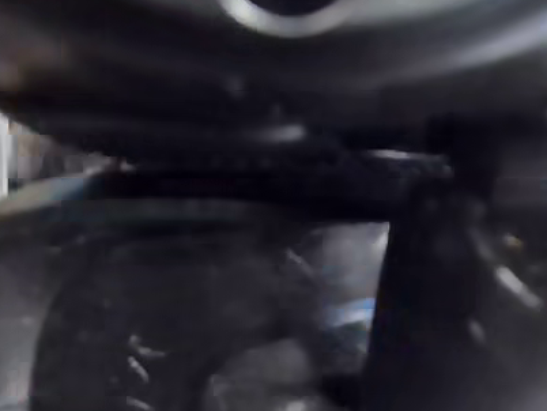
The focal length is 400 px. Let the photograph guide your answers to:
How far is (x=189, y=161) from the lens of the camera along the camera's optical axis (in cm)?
6.7

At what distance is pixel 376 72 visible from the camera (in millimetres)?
49

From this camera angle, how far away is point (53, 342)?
7.9 centimetres

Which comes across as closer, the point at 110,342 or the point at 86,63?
the point at 86,63

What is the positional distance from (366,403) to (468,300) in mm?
33

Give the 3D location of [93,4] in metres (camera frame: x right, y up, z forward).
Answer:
(-0.019, 0.021, 0.048)

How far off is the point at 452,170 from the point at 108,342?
0.228 ft

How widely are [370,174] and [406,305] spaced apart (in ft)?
0.08

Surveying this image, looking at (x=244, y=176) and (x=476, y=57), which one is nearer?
(x=476, y=57)

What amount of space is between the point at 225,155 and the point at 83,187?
1.22 inches

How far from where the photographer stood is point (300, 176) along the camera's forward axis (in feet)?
0.25

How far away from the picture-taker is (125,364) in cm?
8.0

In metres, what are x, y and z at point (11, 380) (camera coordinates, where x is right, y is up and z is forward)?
(-0.050, -0.033, 0.076)

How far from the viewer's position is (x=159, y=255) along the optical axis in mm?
80

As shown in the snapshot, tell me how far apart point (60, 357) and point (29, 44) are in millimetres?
57

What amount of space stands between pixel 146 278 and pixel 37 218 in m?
0.02

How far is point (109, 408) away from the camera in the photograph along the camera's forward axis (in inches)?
3.14

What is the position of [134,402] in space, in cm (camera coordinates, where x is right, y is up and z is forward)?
(-2.9, -4.0, 8.0)

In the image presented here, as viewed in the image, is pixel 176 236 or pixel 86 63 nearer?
pixel 86 63

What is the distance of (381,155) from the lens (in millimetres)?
62

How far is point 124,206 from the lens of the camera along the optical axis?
0.254ft
